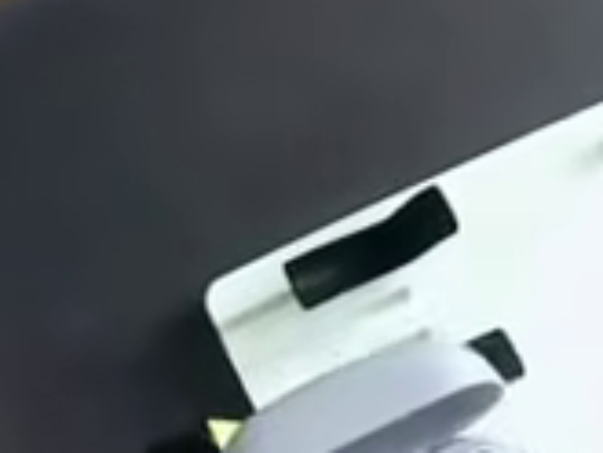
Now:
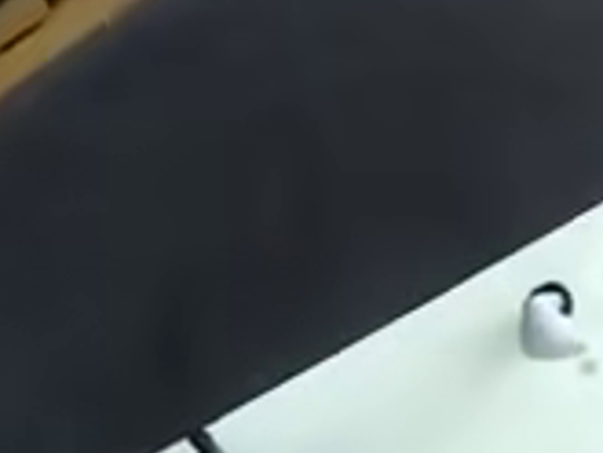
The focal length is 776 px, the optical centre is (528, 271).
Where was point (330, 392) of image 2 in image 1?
[479, 180]
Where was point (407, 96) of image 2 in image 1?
out of view
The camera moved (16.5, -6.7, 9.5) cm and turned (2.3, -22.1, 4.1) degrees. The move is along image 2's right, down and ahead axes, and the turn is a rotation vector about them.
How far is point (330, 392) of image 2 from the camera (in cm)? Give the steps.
Match in image 1: (479, 180)
Lens distortion: small
Corrected for the turn = (479, 180) rotated by (-2.3, 22.1, -4.1) degrees = (781, 201)
Disparity in x = 781 − 330 = 451 px
Pixels from centre = 781 − 528 = 253 px
Depth = (focal length × move right − pixels from centre × move ahead) / disparity = (776 × 16.5 − 253 × 9.5) / 451 = (12804 − 2403.5) / 451 = 10400.5 / 451 = 23.1 cm
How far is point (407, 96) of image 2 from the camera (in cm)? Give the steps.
Match in image 1: out of view, so can't triangulate
Depth by eye ≈ 25.2 cm
